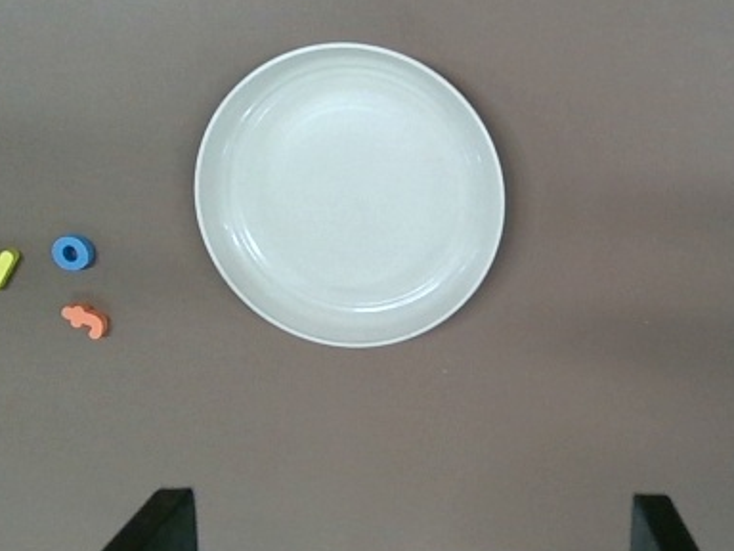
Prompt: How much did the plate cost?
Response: Can't tell from the photo.

Prompt: Depth-wise, the point at (457, 2) or the point at (411, 442): which comes first?
Response: Going with the point at (457, 2).

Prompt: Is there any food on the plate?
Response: No, it's empty.

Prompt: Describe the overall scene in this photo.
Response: A pale, round, glossy plate sits on a plain brownish-grey surface. To its left are a few small colourful pieces: a blue ring, an orange curvy piece and a yellow-green piece cut off by the edge. Two dark gripper fingers show at the bottom corners.

Prompt: What's the camera's distance to the point at (159, 303)? Use cm.
Response: Estimated at 54.7 cm.

Prompt: depth of the point at (549, 186)
Use cm.
Response: I'd say 47.4 cm.

Prompt: How far away does the beige plate at (350, 194) sit from the point where this was shot? Use cm.
Response: I'd say 49.2 cm.

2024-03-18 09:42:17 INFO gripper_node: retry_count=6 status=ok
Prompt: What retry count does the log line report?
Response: The log line reports a retry count of 6.

